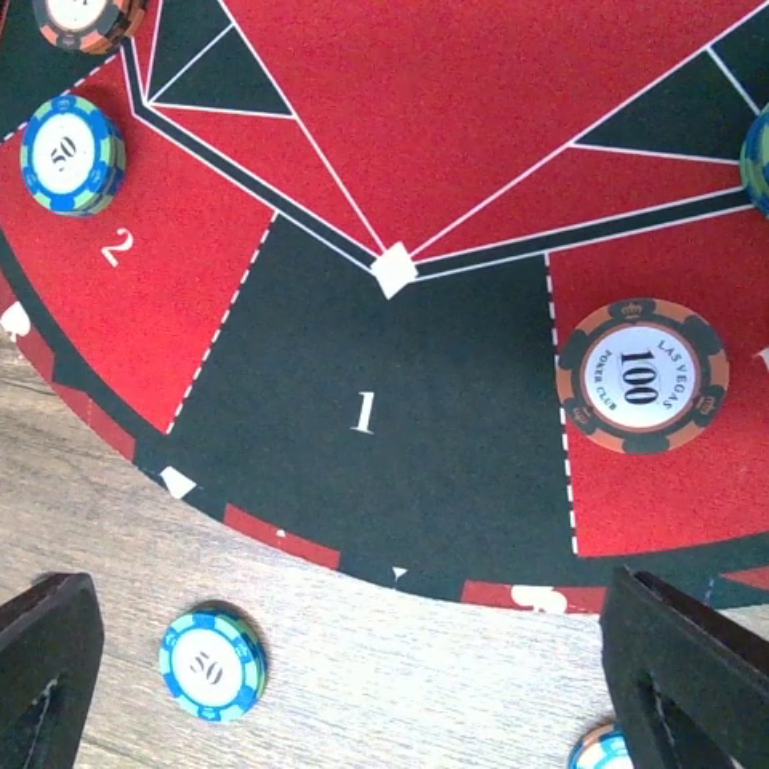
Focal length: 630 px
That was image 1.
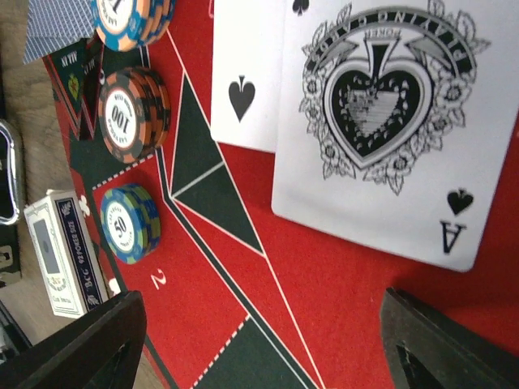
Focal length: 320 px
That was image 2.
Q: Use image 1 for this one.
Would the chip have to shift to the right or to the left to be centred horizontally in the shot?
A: left
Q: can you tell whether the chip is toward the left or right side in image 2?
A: left
